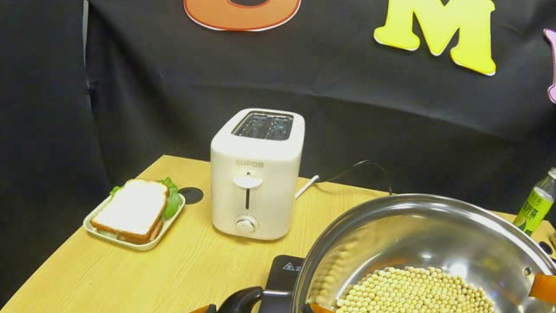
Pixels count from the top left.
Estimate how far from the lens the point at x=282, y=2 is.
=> 54.1 cm
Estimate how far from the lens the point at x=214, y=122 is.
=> 65.1 cm
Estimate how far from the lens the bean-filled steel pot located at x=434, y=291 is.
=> 19.7 cm
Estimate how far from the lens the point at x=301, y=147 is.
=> 37.2 cm
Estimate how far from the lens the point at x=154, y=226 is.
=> 34.6 cm
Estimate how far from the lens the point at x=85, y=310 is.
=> 21.3 cm
